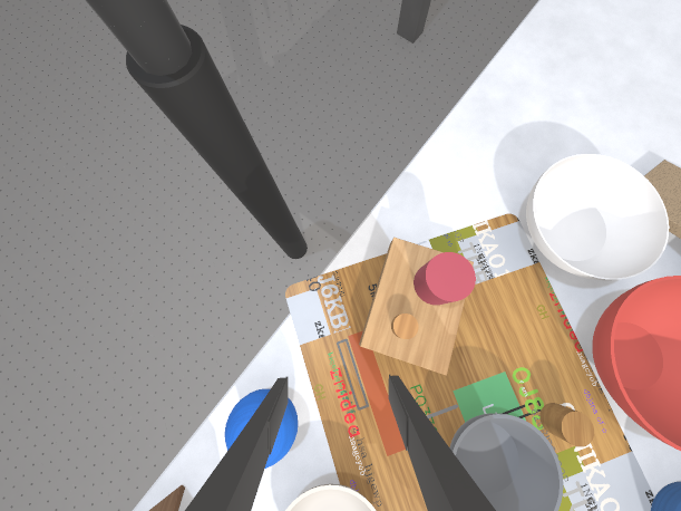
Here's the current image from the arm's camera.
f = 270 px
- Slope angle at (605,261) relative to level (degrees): 39
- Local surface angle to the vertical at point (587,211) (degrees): 90
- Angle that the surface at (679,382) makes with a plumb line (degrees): 46
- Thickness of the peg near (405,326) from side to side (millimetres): 21
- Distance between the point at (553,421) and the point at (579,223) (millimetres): 193
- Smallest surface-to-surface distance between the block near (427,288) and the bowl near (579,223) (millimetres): 60
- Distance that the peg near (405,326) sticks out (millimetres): 12
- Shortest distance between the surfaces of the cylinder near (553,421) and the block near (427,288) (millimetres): 100
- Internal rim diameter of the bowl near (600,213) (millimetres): 119
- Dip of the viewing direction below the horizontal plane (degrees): 76
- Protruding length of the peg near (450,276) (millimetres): 39
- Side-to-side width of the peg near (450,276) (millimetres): 39
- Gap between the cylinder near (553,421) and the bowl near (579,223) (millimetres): 114
